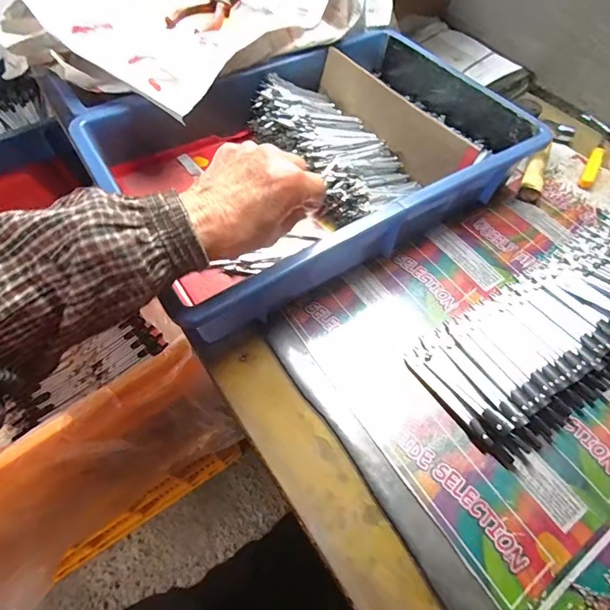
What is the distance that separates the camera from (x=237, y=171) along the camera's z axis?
0.839 feet

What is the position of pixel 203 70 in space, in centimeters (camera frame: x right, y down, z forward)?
(-10.9, -25.2, 40.9)

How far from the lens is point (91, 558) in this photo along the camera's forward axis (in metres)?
0.78

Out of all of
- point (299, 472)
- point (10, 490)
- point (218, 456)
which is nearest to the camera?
point (299, 472)

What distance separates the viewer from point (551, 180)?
0.48m

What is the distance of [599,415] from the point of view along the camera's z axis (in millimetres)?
324

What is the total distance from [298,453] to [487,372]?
177mm

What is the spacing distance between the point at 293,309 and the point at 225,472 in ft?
2.19

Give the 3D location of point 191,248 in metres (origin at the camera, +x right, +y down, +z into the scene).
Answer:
(-0.071, -0.036, 0.237)

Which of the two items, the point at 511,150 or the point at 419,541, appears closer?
the point at 419,541

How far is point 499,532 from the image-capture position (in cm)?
27.6

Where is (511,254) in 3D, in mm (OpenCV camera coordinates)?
(224, -55, 413)

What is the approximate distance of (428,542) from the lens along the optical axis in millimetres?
269

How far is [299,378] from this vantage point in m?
0.33

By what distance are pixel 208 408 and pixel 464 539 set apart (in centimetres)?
46.0

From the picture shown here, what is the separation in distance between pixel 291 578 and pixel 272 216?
1.551ft

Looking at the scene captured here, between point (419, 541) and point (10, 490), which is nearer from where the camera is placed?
point (419, 541)

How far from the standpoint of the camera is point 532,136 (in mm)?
401

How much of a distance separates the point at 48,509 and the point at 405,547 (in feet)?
1.57

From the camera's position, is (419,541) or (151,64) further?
(151,64)

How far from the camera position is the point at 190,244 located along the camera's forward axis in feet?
0.77

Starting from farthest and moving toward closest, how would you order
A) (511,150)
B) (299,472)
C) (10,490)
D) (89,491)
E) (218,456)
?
(218,456) → (89,491) → (10,490) → (511,150) → (299,472)

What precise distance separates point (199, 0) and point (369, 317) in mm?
453
